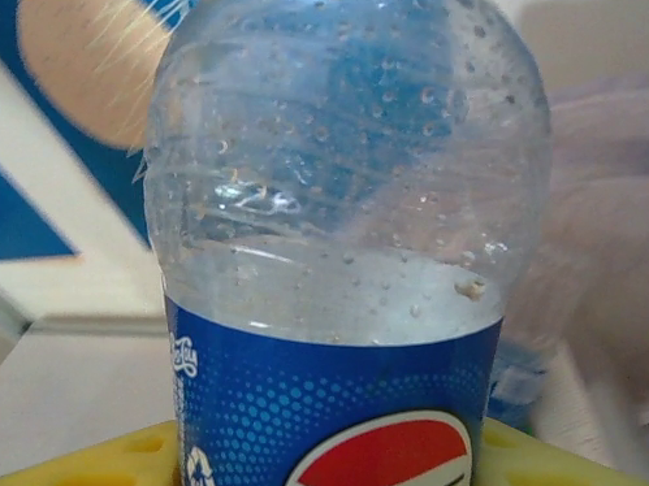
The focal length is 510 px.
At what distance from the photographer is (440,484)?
0.062m

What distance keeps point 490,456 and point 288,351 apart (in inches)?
1.53

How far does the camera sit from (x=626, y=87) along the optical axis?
10.65 inches

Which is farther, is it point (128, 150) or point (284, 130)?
point (128, 150)

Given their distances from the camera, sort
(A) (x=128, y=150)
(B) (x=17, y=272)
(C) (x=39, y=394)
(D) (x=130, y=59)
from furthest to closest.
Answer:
(B) (x=17, y=272)
(C) (x=39, y=394)
(A) (x=128, y=150)
(D) (x=130, y=59)

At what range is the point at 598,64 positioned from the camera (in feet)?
1.144

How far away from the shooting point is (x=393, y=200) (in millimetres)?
64

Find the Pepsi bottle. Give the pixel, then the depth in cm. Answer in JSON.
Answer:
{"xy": [340, 274], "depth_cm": 6.0}

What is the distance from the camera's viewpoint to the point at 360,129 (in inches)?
2.58

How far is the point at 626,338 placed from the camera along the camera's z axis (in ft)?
1.222

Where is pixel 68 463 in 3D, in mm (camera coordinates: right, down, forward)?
(-37, 32, 71)

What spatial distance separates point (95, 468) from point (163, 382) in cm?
62.5

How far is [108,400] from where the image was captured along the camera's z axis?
0.657 metres

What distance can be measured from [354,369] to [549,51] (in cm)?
35.9

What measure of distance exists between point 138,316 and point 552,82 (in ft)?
2.117

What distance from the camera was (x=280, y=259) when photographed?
0.200ft

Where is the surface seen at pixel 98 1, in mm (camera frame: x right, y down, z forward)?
(-181, -193, 408)

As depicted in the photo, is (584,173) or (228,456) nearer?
(228,456)
